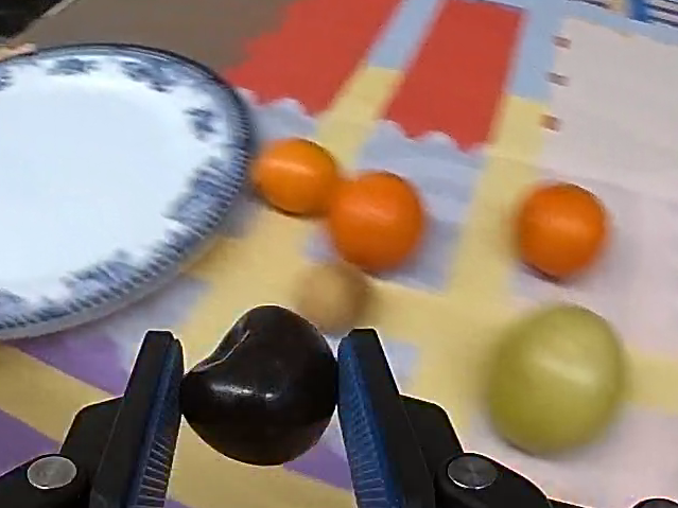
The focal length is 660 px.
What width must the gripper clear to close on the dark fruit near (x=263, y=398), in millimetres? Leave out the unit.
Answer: 29
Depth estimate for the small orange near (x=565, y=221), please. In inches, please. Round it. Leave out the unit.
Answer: 9
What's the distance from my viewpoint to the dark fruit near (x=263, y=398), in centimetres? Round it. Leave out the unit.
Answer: 11
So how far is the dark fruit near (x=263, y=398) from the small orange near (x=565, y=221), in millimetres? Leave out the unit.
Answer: 167
